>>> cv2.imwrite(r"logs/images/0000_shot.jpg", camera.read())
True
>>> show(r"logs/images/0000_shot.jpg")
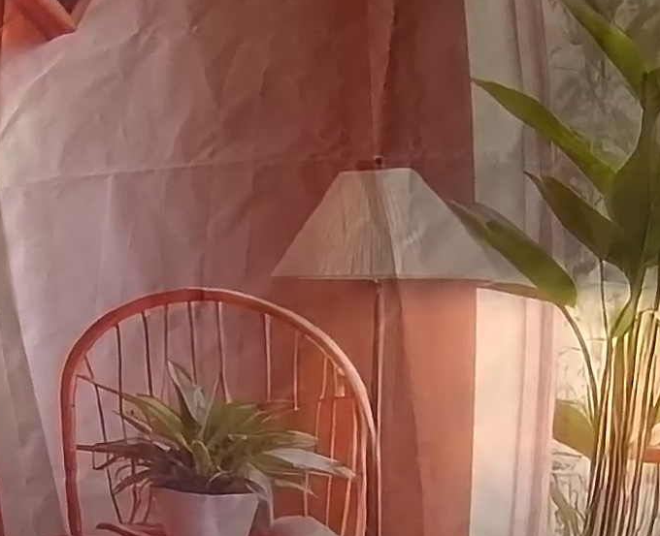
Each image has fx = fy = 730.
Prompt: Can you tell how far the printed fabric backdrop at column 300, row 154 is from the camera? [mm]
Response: approximately 803mm

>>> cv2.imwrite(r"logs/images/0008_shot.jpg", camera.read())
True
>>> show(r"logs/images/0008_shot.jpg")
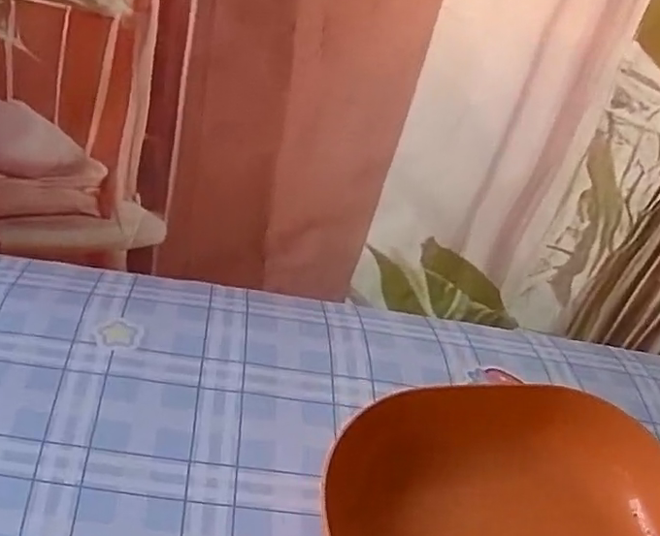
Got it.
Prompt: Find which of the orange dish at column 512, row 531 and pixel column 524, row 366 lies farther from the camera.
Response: pixel column 524, row 366

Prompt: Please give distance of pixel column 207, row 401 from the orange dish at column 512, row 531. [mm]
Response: approximately 120mm

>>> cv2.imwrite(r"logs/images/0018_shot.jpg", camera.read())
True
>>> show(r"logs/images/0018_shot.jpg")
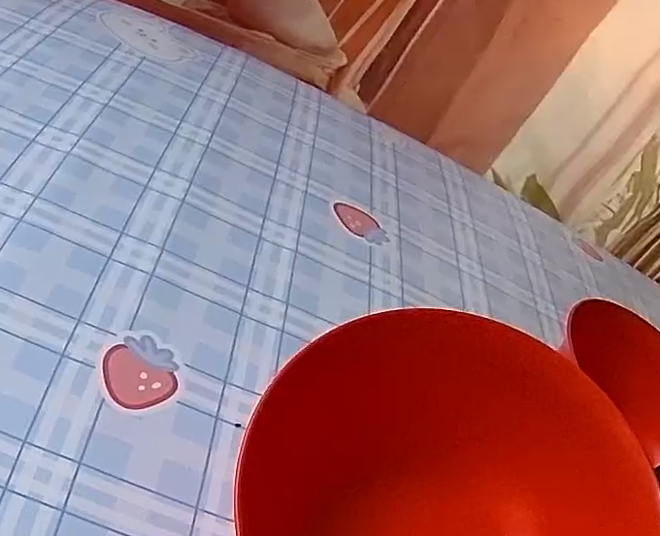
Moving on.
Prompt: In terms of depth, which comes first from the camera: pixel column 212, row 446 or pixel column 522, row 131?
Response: pixel column 212, row 446

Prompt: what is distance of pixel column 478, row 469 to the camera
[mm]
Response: approximately 198mm

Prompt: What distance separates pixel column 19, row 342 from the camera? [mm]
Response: approximately 203mm

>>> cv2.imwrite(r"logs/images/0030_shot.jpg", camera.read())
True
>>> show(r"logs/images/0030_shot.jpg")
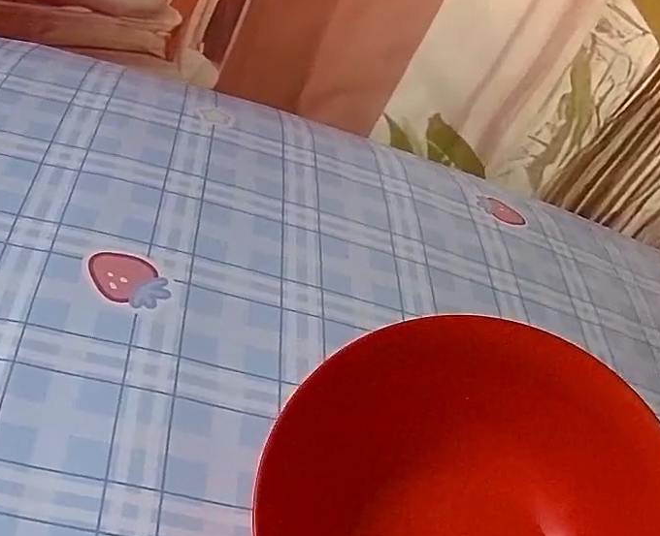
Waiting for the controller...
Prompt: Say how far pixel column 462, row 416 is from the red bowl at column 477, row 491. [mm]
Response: approximately 23mm

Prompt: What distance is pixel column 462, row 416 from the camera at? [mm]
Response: approximately 199mm

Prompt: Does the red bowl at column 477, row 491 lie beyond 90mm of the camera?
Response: yes

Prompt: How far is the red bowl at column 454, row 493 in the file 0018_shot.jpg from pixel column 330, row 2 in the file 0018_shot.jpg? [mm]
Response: approximately 439mm

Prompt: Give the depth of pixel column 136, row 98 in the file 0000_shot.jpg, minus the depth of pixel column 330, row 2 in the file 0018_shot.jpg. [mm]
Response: 287mm

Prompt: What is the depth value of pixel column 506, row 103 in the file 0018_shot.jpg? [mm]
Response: approximately 576mm

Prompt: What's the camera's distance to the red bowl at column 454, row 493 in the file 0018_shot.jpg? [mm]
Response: approximately 197mm

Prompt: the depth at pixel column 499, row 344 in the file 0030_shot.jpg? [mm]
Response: approximately 194mm

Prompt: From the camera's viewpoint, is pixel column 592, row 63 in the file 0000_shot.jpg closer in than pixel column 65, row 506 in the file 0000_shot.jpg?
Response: yes

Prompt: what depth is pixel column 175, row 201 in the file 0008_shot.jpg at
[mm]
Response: approximately 399mm

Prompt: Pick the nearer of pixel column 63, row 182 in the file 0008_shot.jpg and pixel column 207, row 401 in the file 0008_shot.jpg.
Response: pixel column 207, row 401 in the file 0008_shot.jpg

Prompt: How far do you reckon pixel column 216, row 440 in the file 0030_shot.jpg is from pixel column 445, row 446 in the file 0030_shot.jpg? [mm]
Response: approximately 68mm

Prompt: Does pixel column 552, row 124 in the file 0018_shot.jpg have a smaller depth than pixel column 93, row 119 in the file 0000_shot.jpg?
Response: yes

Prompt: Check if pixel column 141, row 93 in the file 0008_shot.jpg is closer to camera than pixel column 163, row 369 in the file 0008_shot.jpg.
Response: no

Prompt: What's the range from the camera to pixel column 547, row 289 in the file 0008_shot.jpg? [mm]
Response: approximately 426mm

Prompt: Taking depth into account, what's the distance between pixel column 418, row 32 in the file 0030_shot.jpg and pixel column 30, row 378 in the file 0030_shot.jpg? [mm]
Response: approximately 346mm

